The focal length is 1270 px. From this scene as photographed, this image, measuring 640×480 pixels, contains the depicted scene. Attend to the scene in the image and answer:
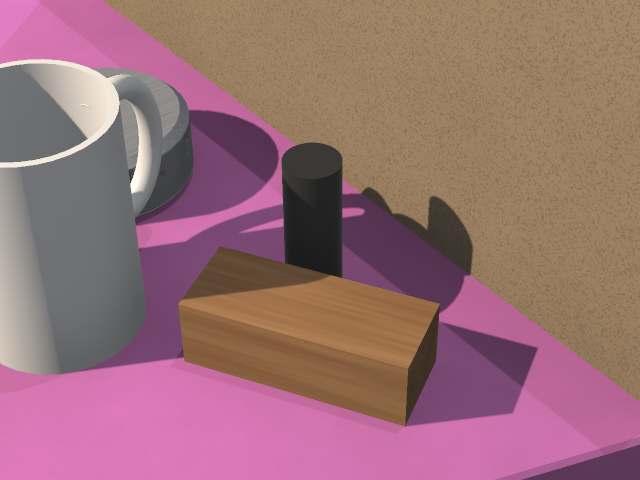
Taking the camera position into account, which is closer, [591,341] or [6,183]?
[6,183]

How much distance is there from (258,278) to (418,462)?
0.313 ft

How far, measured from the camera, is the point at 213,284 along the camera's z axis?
49.7 centimetres

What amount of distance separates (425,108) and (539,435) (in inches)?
5.55

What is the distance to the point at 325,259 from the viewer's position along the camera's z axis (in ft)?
1.723

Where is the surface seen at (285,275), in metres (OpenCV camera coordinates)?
(-0.014, 0.014, 0.501)

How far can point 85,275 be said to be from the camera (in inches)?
18.83

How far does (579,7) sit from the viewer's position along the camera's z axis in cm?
42.9

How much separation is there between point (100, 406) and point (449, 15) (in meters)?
0.201

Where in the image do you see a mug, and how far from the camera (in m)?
(70, 214), 0.458 m

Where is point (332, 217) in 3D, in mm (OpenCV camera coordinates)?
(5, -9, 513)

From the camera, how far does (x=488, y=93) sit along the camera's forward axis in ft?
1.596

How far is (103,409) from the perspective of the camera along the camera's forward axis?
489 millimetres

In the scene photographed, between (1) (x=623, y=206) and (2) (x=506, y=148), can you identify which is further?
(2) (x=506, y=148)

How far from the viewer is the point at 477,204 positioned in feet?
1.712

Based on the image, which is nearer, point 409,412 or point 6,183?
point 6,183

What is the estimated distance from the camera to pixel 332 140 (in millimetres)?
593

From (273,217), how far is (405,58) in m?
0.103
